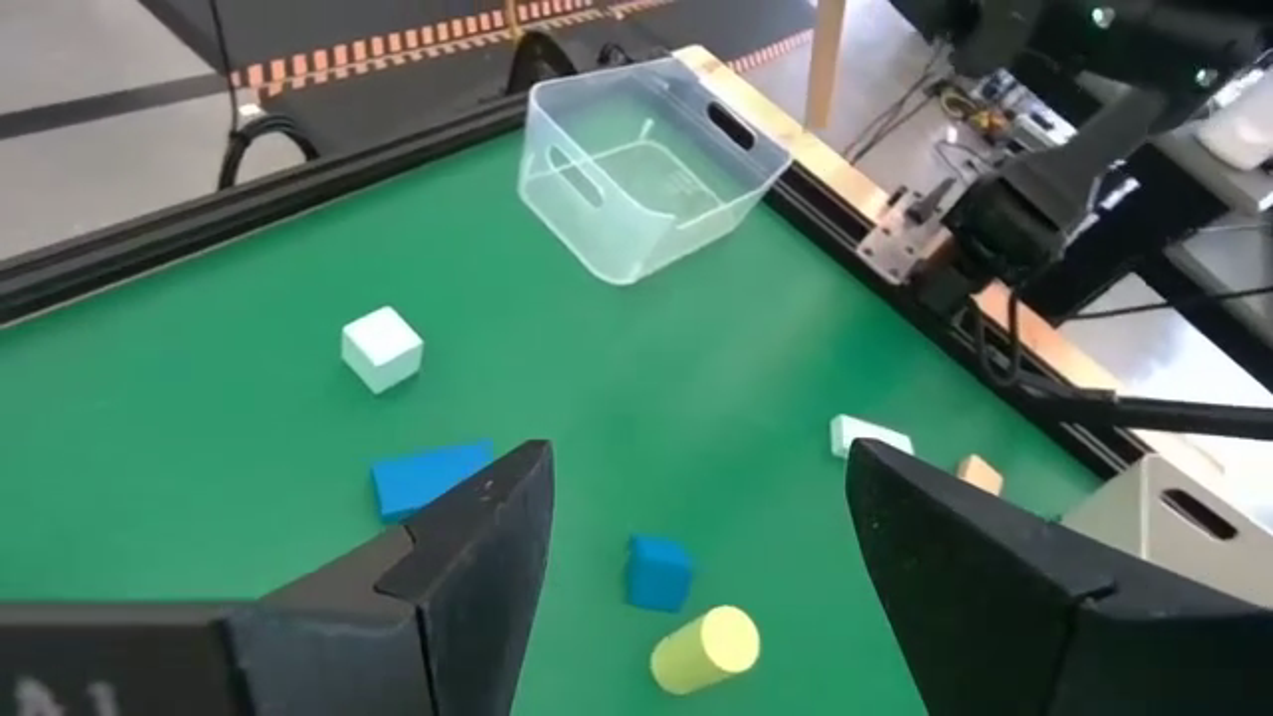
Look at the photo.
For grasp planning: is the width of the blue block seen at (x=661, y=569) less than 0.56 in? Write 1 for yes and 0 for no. 0
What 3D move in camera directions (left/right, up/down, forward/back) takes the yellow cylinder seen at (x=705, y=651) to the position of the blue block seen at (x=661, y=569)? 0.7 in left; 0.7 in up; 2.4 in forward
